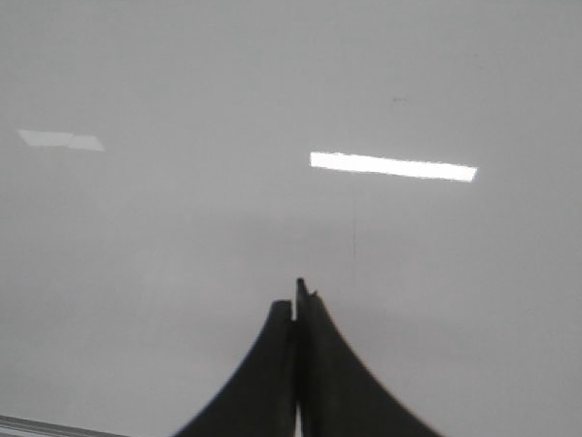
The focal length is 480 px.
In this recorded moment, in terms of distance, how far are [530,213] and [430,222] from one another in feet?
0.198

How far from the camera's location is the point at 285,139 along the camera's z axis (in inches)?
12.49

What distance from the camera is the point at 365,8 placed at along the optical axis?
31.0cm

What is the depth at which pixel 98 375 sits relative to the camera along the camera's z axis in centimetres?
34.1

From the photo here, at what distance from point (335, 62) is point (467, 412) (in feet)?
0.789

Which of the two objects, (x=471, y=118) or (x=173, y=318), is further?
(x=173, y=318)

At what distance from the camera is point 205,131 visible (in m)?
0.323

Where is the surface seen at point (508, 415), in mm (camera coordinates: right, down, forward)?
(137, 124, 309)

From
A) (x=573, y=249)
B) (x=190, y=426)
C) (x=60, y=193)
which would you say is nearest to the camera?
(x=190, y=426)

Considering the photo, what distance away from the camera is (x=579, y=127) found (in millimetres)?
298

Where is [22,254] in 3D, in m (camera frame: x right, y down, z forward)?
(-0.190, 0.026, 0.343)

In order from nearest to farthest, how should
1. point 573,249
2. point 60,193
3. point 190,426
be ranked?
point 190,426, point 573,249, point 60,193

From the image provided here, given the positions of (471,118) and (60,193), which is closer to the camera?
(471,118)

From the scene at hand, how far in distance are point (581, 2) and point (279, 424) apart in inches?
13.24

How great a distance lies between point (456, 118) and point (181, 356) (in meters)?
0.242

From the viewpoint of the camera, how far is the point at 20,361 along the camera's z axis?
1.142ft

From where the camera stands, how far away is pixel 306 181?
316 millimetres

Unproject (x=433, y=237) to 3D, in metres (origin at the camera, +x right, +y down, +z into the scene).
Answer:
(0.092, 0.012, 0.309)

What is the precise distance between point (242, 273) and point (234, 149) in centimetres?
8.4

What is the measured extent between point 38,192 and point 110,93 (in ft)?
0.285

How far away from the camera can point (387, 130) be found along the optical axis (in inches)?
12.20

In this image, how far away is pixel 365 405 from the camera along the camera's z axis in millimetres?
72

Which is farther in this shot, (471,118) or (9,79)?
(9,79)
